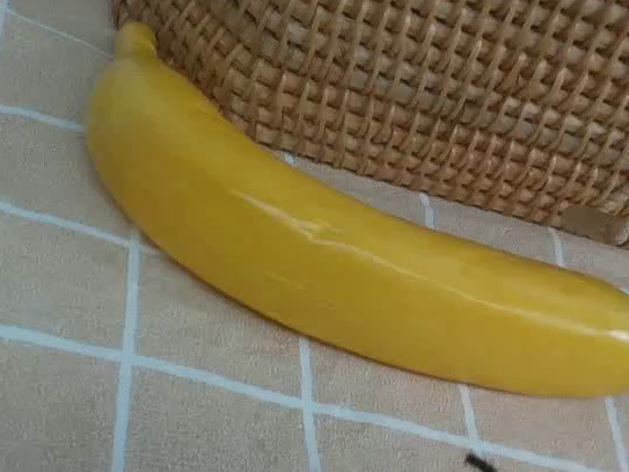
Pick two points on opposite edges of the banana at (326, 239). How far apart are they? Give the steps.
Actual size ≈ 16.0 cm
Endpoints: (89, 107), (607, 395)
Size in the image = √((607 - 89)² + (395 - 107)²) = 593 px
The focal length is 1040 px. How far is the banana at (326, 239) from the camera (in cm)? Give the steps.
Distance = focal length × actual size / size in the image = 1040 × 16.0 / 593 = 28.1 cm
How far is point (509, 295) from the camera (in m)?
0.266
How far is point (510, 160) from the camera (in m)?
0.311
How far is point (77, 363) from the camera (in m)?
0.256
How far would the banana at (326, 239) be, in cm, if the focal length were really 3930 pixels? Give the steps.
Distance = focal length × actual size / size in the image = 3930 × 16.0 / 593 = 106.0 cm
